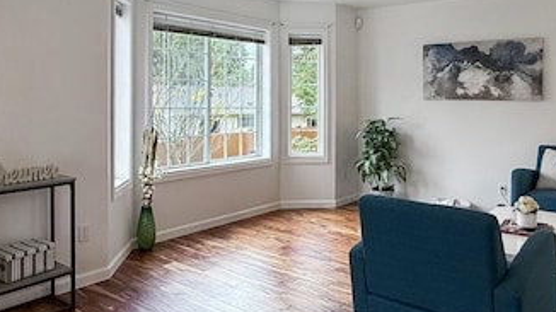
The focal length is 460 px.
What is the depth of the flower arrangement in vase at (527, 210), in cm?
318.9
